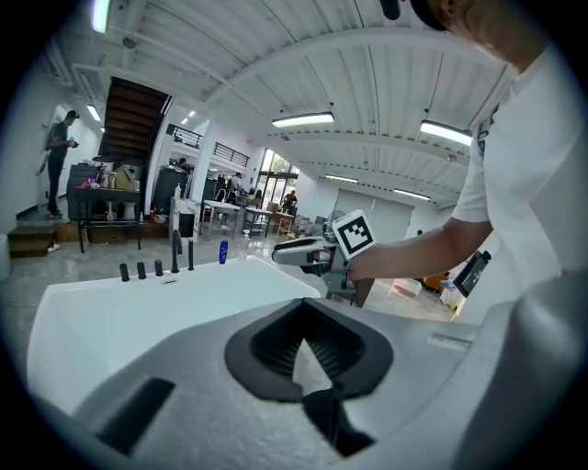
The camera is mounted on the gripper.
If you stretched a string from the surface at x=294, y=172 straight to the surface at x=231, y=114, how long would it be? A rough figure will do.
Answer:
~2.8 m
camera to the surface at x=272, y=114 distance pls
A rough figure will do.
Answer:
~2.4 m
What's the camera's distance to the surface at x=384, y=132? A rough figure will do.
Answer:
~2.0 m
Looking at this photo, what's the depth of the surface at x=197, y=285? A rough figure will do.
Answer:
~0.7 m
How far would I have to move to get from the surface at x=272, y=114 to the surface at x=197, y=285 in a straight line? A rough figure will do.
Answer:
~3.3 m
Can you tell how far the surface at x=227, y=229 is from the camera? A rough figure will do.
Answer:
~3.2 m
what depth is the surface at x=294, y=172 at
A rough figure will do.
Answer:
~4.8 m
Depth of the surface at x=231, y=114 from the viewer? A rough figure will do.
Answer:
~2.4 m
